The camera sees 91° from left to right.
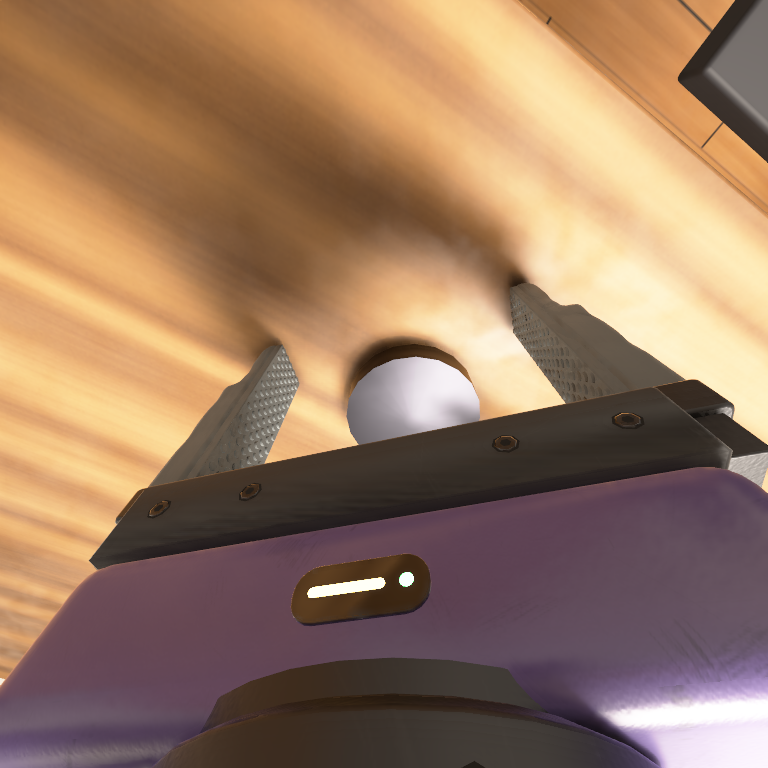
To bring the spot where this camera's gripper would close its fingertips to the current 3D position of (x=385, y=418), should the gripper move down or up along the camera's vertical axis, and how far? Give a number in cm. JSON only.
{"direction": "down", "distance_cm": 3.9}

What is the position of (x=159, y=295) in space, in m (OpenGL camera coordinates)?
(-0.106, 0.042, -0.177)

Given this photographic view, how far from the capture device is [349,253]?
16.6 cm

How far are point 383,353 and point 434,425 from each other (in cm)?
4.5

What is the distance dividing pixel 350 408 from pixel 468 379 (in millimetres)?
60

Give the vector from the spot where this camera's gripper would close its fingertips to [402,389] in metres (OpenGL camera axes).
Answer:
(0.003, -0.025, 0.004)

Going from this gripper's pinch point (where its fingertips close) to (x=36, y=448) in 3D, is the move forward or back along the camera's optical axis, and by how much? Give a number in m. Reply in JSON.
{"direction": "forward", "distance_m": 0.041}

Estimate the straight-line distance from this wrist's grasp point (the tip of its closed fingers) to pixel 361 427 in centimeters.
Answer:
4.9

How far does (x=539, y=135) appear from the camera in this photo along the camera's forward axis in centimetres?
14.4

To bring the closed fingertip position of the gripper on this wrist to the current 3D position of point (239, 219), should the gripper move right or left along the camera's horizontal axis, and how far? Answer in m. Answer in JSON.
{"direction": "left", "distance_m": 0.068}

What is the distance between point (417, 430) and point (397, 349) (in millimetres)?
42

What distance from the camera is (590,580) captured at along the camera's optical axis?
1.70 inches

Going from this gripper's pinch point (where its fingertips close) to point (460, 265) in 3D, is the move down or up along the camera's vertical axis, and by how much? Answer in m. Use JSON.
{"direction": "up", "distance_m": 0.031}

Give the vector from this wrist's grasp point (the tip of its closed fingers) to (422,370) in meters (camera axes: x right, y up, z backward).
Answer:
(0.012, -0.016, 0.008)

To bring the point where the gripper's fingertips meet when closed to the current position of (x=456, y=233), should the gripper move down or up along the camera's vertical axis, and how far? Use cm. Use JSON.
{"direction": "up", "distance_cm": 4.3}

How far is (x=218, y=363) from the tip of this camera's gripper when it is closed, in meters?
0.094

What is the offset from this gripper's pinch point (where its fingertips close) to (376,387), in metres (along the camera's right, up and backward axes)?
(-0.010, -0.024, 0.003)

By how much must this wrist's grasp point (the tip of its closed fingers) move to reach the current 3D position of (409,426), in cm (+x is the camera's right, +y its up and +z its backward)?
(0.7, -4.4, -0.4)

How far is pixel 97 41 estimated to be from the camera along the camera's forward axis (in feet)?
0.435

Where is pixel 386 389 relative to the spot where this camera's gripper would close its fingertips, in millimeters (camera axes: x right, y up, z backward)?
(-5, -25, 3)
